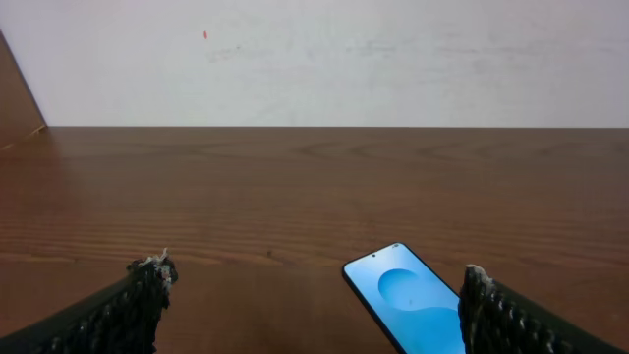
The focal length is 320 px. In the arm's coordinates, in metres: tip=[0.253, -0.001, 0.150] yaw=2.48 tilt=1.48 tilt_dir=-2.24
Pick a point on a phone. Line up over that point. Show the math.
Phone: pixel (409, 300)
Where the gripper would land: below the image
Error right in the image: about 0.079 m
Error up in the image: about 0.116 m
Image right, in the arm's axes = (cos(yaw), sin(yaw)) = (cos(2.48), sin(2.48)) = (-0.789, 0.614)
Image up, in the arm's axes = (-sin(yaw), cos(yaw)) = (-0.614, -0.789)
Move = error right * image right + error up * image up = 0.079 * (-0.789, 0.614) + 0.116 * (-0.614, -0.789) = (-0.134, -0.043) m
Goal = tip + move = (0.253, -0.001) + (-0.134, -0.043) = (0.119, -0.044) m
Length of the move = sqrt((-0.134)^2 + (-0.043)^2) = 0.141 m
Lined up already (within 0.02 m)? 0.141 >= 0.02, so no
